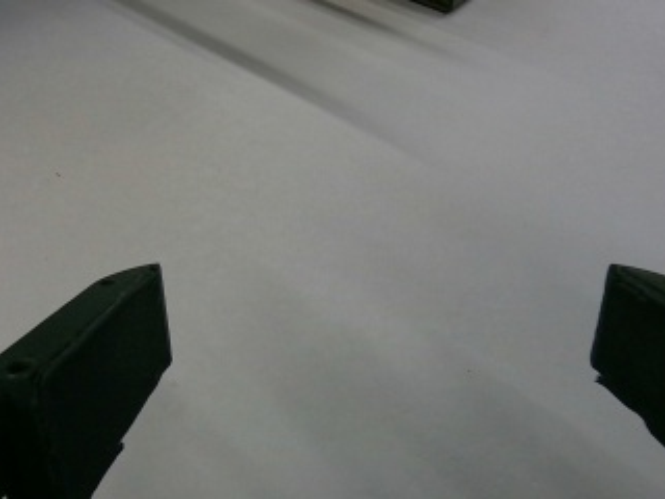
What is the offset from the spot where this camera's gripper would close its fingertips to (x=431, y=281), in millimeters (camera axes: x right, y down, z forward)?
(22, 4, 34)

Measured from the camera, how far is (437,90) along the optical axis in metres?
0.204

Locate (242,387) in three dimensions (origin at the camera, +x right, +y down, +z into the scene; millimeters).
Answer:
(-25, 39, 128)

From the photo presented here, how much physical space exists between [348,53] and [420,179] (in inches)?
3.59

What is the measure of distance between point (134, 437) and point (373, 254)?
0.089 m

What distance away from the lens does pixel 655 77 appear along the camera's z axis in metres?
0.206

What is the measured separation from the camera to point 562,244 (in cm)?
15.3

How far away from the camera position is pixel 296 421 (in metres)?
0.122

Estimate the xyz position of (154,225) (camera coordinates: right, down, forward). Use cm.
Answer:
(-6.4, -0.9, 16.3)

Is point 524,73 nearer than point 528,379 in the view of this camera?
No

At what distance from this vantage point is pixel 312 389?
0.127 meters

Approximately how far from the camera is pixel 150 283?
0.085 meters

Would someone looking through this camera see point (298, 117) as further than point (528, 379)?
Yes

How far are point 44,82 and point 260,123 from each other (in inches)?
4.42

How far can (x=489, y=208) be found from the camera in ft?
0.535

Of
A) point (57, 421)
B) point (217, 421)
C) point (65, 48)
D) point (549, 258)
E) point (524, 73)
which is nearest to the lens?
point (57, 421)

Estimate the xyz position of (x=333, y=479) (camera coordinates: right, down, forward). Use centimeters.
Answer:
(0.0, 5.8, 11.4)

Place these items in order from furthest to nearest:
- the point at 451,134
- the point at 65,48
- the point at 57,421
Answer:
the point at 65,48, the point at 451,134, the point at 57,421

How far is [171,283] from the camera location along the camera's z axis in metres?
0.149

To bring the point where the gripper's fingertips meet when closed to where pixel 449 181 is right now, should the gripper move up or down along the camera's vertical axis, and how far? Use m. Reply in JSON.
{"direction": "up", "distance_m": 0.032}

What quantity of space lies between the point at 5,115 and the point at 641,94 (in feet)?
0.935

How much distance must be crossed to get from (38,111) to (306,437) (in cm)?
18.8

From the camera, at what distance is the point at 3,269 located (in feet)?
0.505

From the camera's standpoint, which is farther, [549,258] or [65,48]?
[65,48]

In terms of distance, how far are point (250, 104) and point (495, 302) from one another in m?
0.134

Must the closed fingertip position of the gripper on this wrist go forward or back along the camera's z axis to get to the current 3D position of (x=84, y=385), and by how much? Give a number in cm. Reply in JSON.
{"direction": "back", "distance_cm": 4.6}

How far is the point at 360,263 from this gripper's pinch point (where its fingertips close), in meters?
0.039
